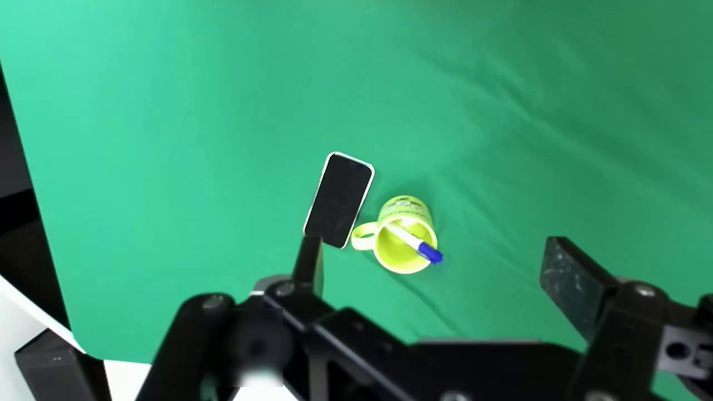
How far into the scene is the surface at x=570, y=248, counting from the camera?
14 centimetres or so.
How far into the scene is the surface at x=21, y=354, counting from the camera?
125 centimetres or so.
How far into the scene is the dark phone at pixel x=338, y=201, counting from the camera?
64 centimetres or so.
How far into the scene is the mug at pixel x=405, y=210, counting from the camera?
57 centimetres or so.
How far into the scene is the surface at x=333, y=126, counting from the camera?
61 centimetres or so.
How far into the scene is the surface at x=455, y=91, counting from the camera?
58 centimetres or so.
